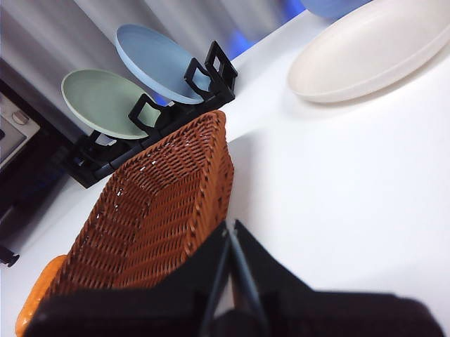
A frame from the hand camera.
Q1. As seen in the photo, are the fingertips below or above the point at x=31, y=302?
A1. above

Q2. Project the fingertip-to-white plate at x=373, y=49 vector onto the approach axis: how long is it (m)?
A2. 0.319 metres

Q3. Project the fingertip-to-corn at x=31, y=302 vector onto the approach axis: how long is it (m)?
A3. 0.175 metres

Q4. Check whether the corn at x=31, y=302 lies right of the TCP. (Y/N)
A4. N

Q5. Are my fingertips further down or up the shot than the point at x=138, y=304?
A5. up

